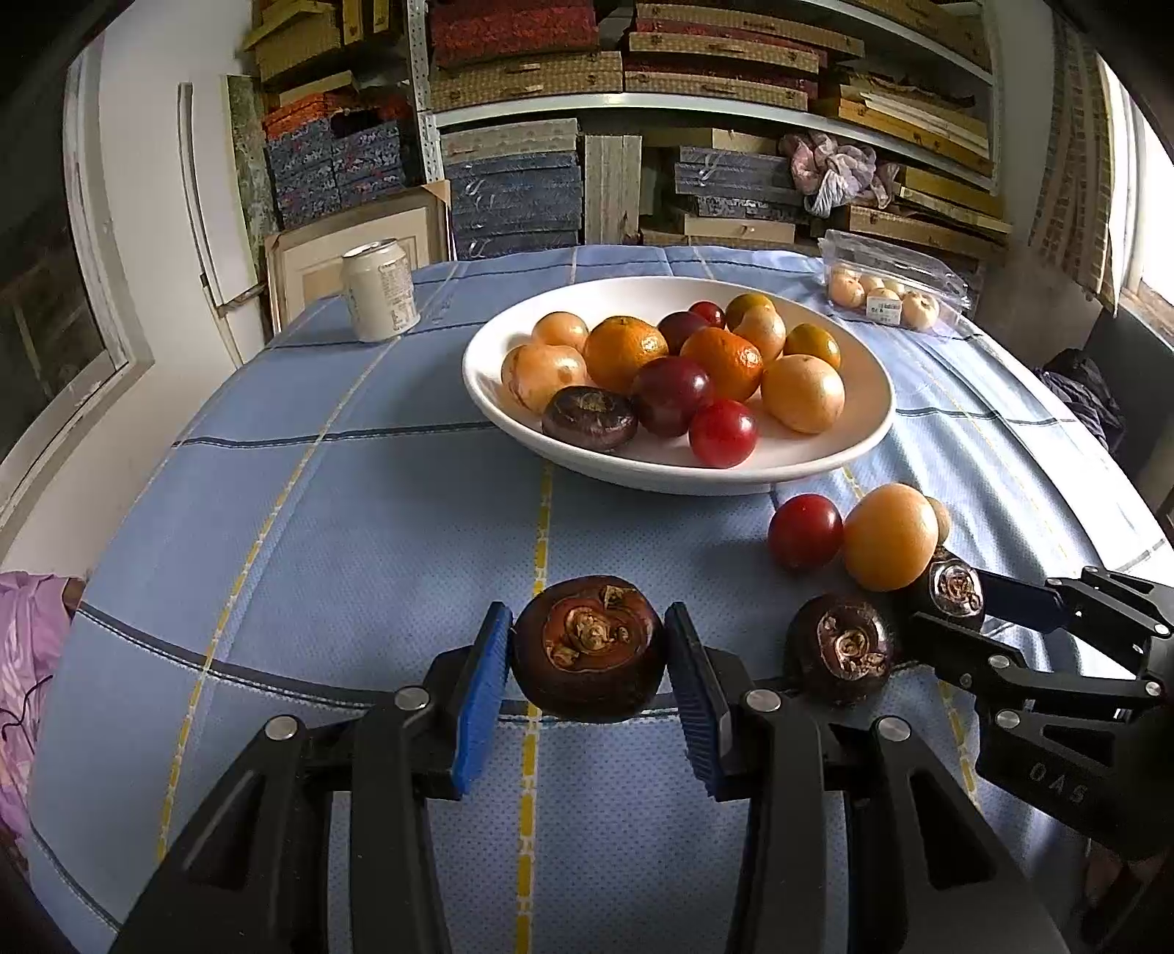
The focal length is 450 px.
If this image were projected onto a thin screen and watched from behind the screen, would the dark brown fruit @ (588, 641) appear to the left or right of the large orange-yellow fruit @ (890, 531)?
right
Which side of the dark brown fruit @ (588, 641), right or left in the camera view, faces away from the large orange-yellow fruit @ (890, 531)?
left
